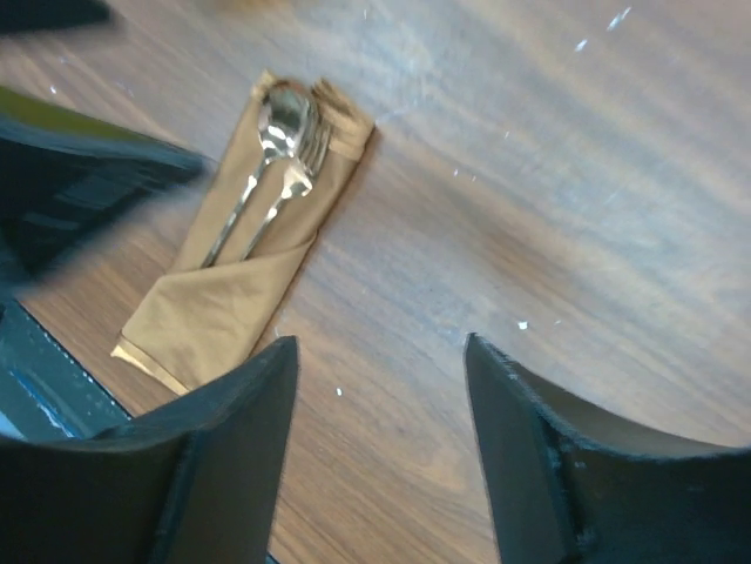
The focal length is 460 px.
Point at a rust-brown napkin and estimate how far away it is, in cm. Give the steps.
Location: (202, 320)
Edges: (164, 385), (328, 83)
Span in pixels = √((328 − 164)² + (385 − 83)²) = 344 px
Physical span ≈ 25.5 cm
Depth = focal length × physical span / span in pixels = 460 × 25.5 / 344 = 34.1 cm
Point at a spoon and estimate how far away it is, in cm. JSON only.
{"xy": [288, 114], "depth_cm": 29.4}
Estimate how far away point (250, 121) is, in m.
0.317
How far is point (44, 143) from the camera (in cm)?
12.2
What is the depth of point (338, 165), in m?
0.301
